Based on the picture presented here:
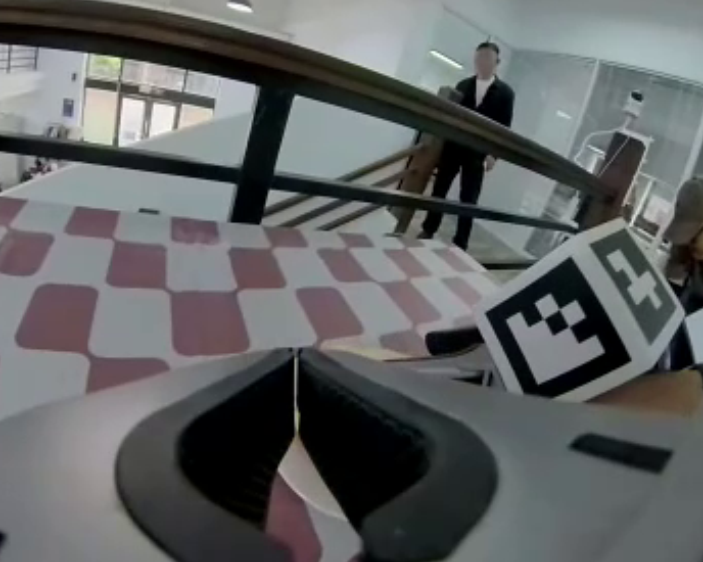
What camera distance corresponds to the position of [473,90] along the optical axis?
6.990 ft

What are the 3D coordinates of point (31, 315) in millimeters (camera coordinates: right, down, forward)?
(-266, 49, 185)

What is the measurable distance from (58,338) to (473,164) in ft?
8.736

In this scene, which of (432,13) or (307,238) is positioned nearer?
(307,238)

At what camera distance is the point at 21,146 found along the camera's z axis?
0.944 feet

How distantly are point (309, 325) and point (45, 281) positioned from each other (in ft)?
0.897

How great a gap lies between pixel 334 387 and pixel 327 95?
0.488 metres

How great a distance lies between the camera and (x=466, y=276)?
0.579 meters

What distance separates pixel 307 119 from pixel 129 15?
172.1cm

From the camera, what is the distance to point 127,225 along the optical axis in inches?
13.09

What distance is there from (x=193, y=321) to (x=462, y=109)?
64.8 centimetres

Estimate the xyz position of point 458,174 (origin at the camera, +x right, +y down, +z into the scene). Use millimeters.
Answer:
(952, -878, 2542)

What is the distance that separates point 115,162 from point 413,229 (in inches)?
99.00

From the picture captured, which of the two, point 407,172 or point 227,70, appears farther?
point 407,172

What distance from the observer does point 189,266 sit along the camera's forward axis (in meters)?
0.327

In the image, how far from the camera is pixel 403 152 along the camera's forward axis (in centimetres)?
218.1

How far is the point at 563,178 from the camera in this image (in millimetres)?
929

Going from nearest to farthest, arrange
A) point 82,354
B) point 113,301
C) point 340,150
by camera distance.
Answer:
1. point 82,354
2. point 113,301
3. point 340,150

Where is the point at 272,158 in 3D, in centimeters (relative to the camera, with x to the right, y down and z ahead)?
(-13.1, -20.6, 48.0)

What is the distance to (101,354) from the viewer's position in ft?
0.660

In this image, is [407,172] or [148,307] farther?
[407,172]

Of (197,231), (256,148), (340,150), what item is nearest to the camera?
(197,231)

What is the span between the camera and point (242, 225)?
443mm
